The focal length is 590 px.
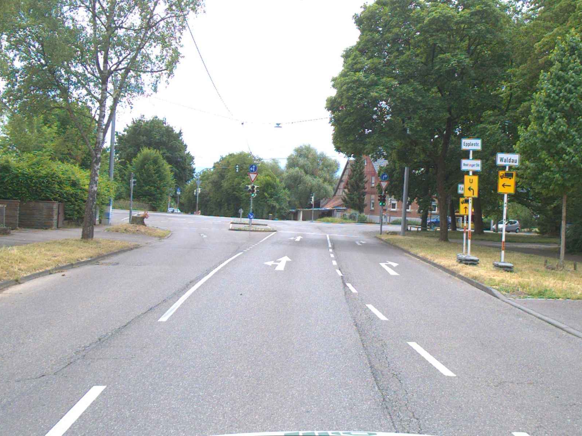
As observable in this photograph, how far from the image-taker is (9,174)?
2647 cm

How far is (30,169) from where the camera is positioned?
87.8ft

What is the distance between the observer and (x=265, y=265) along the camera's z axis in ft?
55.0

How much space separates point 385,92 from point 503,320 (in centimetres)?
2041

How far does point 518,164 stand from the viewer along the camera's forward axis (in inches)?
626

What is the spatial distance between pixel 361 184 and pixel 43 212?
182 feet

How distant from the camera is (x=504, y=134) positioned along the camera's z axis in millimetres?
28599

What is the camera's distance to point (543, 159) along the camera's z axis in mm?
16668

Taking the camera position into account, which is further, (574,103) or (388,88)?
(388,88)

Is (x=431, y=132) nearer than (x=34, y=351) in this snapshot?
No

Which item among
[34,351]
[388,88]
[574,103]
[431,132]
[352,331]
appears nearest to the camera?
[34,351]

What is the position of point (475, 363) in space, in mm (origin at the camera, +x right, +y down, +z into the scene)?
(1954, 1471, 6184)

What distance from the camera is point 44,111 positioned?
775 inches

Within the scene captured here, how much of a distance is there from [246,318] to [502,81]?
85.3 feet

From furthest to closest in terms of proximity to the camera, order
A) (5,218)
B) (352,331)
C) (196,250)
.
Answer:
(5,218)
(196,250)
(352,331)

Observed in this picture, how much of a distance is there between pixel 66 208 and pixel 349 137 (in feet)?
47.8

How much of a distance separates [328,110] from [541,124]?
17.5 metres

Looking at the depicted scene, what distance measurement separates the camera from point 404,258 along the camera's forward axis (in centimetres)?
2195

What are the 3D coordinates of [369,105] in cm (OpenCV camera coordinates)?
(386, -529, 2877)

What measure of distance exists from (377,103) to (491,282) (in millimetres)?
16650

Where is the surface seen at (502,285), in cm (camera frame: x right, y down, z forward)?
(466, 142, 1291)

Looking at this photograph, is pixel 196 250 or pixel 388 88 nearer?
pixel 196 250

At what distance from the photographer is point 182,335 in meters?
7.26
